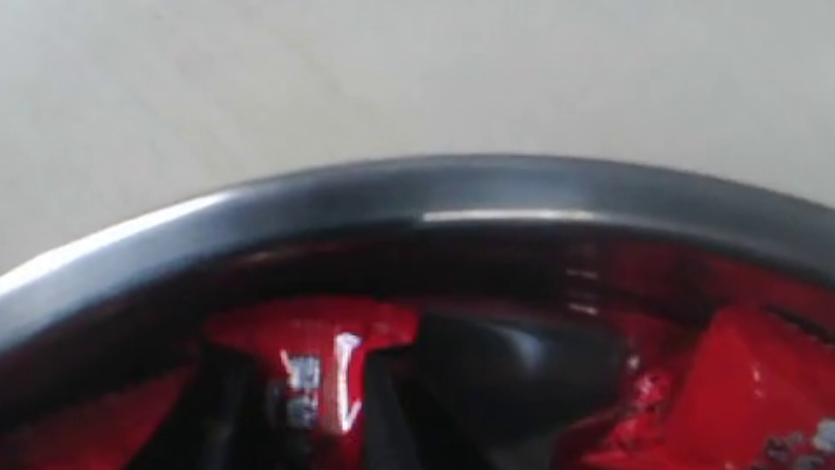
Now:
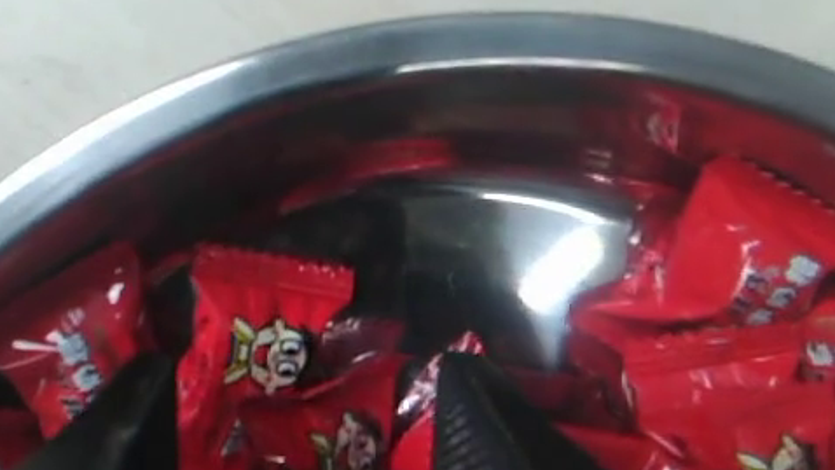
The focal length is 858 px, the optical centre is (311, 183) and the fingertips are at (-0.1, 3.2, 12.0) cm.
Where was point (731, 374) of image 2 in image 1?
out of view
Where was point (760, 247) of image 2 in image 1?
[783, 410]
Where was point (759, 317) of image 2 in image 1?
out of view
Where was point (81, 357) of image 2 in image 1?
out of view
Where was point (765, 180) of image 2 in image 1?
[789, 333]
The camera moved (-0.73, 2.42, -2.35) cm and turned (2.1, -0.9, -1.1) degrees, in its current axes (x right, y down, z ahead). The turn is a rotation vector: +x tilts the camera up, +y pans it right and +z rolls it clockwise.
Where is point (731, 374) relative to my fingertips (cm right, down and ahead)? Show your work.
In image 1: out of view, so can't triangulate
Depth ≈ 13.3 cm
Right of the camera = (x - centre x) × depth / focal length = (731 - 311) × 13.3 / 858 = 6.5 cm
Down from the camera = (y - centre y) × depth / focal length = (374 - 183) × 13.3 / 858 = 3.0 cm
Offset = (right, down, depth) - fingertips = (6.5, 3.0, 13.3) - (-0.1, 3.2, 12.0) = (6.6, -0.2, 1.3) cm
Between the fingers? no
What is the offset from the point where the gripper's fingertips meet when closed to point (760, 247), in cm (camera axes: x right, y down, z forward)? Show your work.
In image 1: (783, 410)
Lens distortion: small
Corrected for the turn = (783, 410) rotated by (-2.1, 0.9, 1.1) degrees = (801, 456)
Disparity in y = 456 - 247 = 209 px
Pixels from centre = 456 - 183 = 273 px
Depth = (focal length × move down - pixels from centre × move ahead) / disparity = (858 × 2.42 - 273 × (-2.35)) / 209 = (2076.36 - (-641.55)) / 209 = 2717.91 / 209 = 13.0 cm
Right of the camera = (x - centre x) × depth / focal length = (760 - 311) × 13.0 / 858 = 6.8 cm
Down from the camera = (y - centre y) × depth / focal length = (247 - 183) × 13.0 / 858 = 1.0 cm
Offset = (right, down, depth) - fingertips = (6.8, 1.0, 13.0) - (-0.1, 3.2, 12.0) = (6.9, -2.2, 1.0) cm
Between the fingers? no
